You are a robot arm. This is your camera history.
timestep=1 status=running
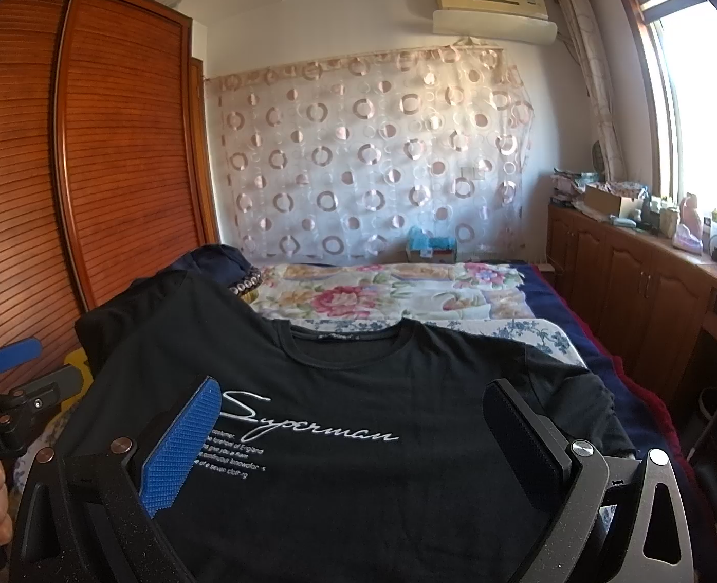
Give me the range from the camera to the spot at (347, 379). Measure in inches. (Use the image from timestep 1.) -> 14.1 in.
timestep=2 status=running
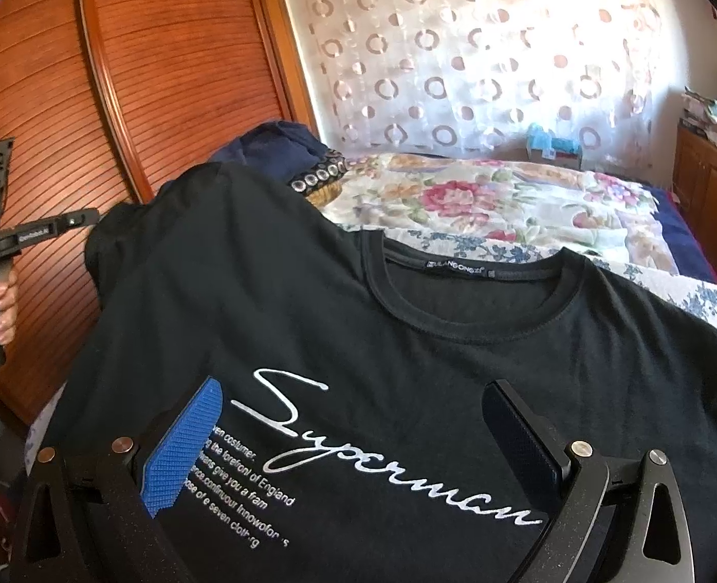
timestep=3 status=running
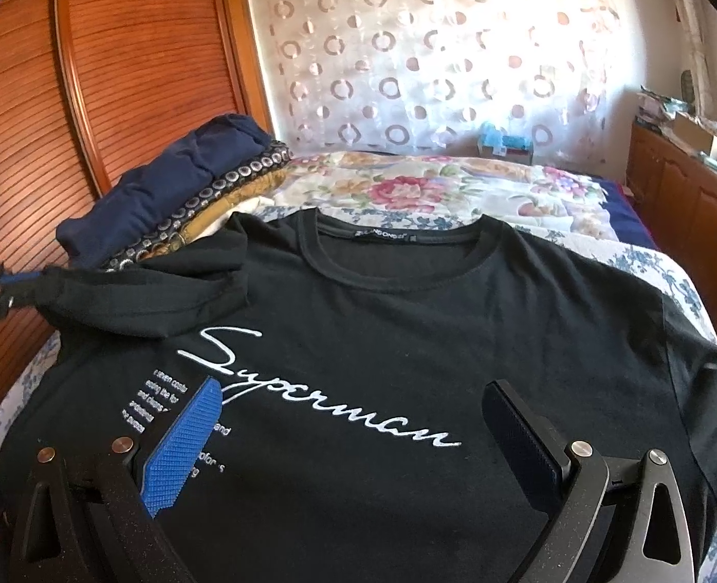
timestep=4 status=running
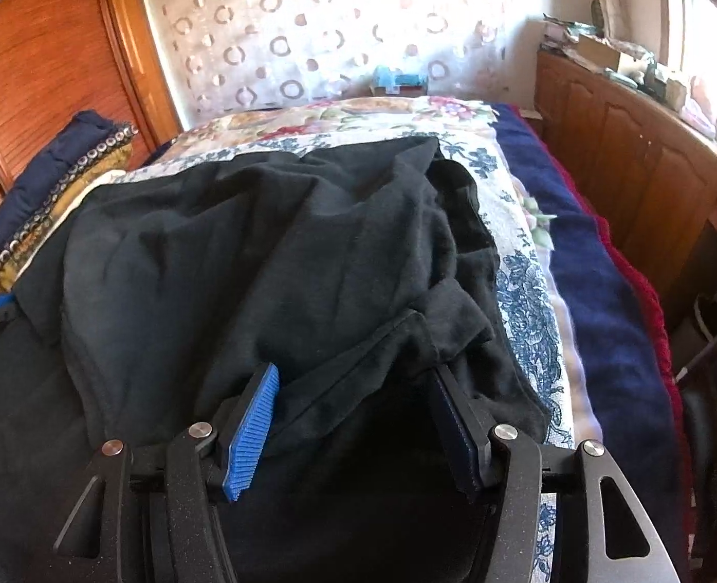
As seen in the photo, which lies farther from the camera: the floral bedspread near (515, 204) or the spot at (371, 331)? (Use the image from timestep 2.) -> It's the floral bedspread near (515, 204).
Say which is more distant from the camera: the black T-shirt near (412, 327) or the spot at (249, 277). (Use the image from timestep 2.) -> The more distant is the spot at (249, 277).
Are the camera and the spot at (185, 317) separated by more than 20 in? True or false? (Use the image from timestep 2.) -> False.
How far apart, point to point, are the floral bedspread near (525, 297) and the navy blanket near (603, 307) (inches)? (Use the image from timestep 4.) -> roughly 16.6 in
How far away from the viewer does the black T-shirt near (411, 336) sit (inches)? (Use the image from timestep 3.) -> 7.8 in.
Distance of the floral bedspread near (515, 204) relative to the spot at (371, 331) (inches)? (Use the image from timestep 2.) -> About 33.8 in.
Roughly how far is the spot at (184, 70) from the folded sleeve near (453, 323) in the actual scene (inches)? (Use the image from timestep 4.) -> About 94.6 in.
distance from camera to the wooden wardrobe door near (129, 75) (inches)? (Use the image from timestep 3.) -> It's 22.8 in away.
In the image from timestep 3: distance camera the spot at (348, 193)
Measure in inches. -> The spot at (348, 193) sits about 41.8 in away.
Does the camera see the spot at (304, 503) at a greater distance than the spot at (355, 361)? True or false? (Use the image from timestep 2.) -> False.
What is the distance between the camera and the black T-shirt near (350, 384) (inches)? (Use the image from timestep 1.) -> It's roughly 13.7 in from the lens.
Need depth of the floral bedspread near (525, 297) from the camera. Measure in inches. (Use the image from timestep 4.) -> 5.8 in or so.
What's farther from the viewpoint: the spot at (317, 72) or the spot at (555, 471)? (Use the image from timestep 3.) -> Farther: the spot at (317, 72)
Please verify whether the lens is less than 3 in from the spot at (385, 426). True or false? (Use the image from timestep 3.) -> False.
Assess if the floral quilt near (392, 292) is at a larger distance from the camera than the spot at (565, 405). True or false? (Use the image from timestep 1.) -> True.
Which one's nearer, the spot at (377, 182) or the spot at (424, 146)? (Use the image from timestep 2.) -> The spot at (377, 182), it seems.
